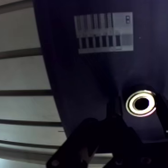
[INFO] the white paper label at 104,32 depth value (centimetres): 14.5
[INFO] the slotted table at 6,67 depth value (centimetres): 16.8
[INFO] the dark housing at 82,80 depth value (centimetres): 16.9
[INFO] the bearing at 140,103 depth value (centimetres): 17.9
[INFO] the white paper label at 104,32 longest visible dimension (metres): 0.051
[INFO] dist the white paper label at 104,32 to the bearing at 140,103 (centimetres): 8.2
